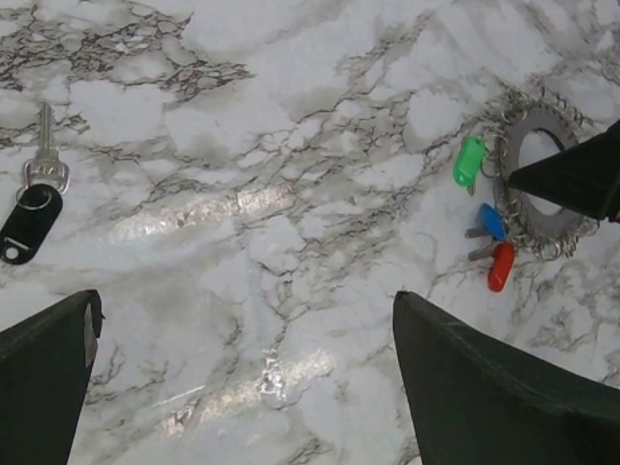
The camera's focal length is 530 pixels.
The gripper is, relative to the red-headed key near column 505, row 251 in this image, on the left.
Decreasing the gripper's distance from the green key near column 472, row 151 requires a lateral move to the right.
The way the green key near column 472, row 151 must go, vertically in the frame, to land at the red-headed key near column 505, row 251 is down.
